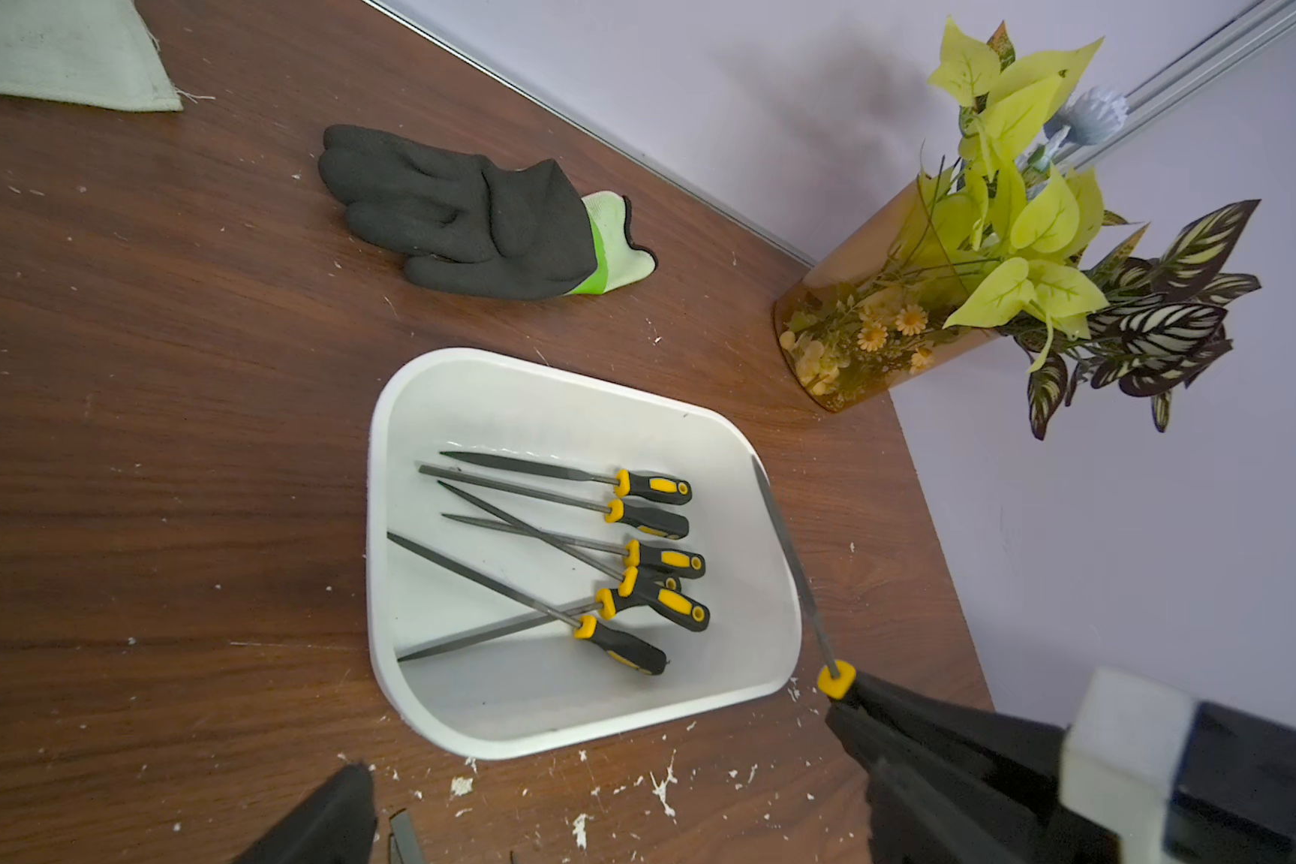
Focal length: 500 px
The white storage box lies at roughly 261 mm from the camera.
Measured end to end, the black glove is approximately 229 mm.
